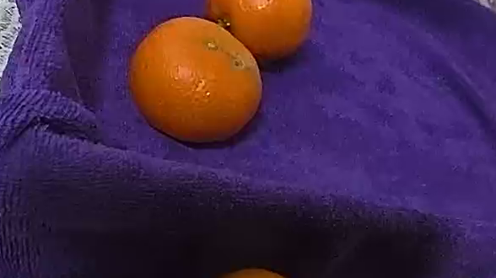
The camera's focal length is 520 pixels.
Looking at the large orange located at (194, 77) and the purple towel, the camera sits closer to the large orange.
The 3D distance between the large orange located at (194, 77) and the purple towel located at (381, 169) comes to 9.1 cm.
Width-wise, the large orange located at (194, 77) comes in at 4.1 cm.
